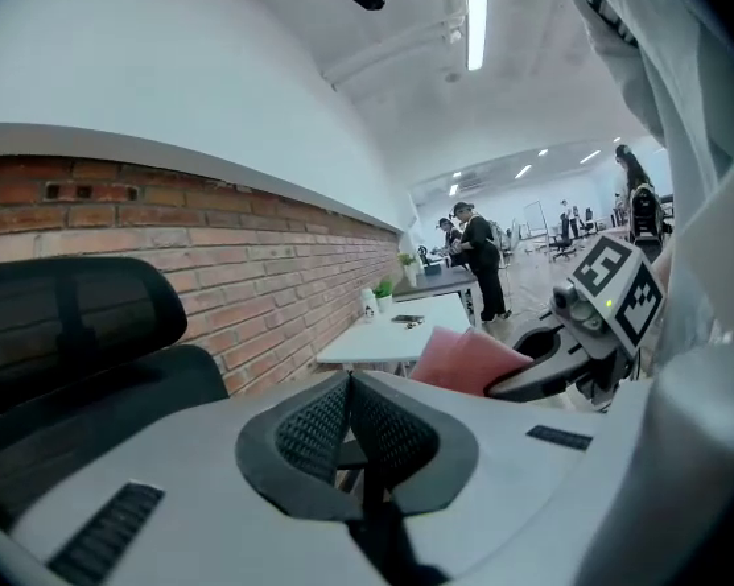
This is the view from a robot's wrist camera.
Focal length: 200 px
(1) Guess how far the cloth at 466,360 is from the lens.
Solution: Looks like 0.180 m.
